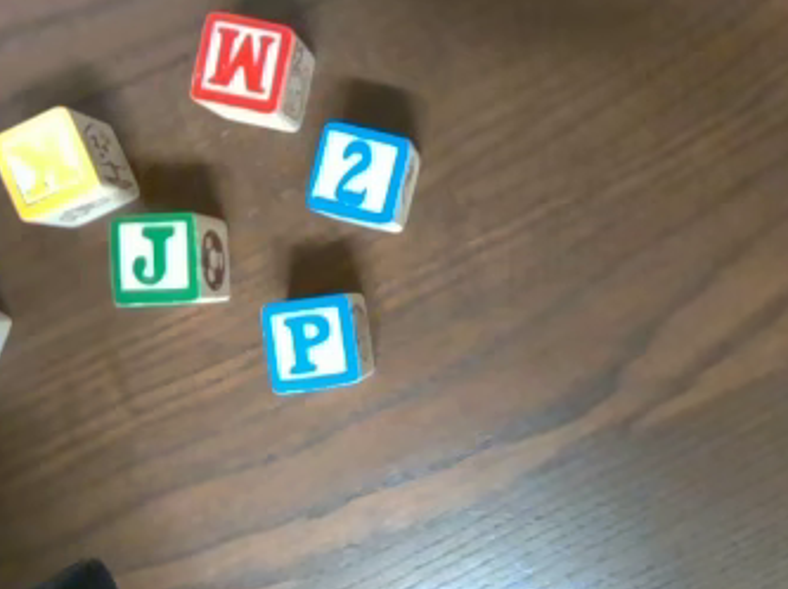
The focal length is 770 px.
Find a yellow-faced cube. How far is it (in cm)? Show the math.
Pixel: (60, 159)
Edges: (11, 193), (116, 144)
Span in pixels = √((116 - 11)² + (193 - 144)²) = 116 px
Real span ≈ 3.8 cm
Depth = focal length · real span / span in pixels = 770 · 3.8 / 116 = 25.2 cm
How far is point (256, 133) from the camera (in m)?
0.283
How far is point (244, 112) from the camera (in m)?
0.260
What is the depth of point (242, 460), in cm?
28.8
